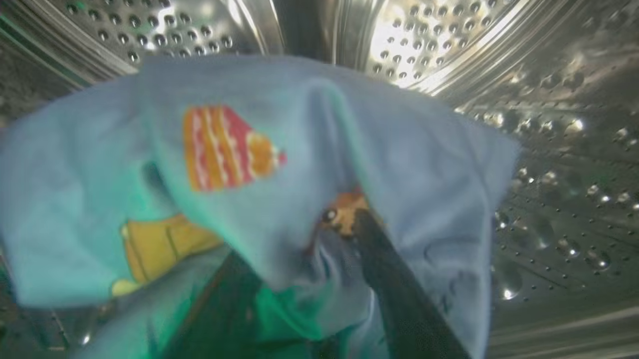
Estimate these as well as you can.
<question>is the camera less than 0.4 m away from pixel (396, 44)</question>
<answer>yes</answer>
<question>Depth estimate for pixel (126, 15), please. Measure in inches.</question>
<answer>I'd estimate 7.7 in.</answer>
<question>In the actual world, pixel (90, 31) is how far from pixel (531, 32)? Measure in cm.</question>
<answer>Somewhere around 40.9 cm.</answer>
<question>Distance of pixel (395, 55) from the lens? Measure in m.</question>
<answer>I'd estimate 0.250 m.</answer>
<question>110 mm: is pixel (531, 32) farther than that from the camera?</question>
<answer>yes</answer>
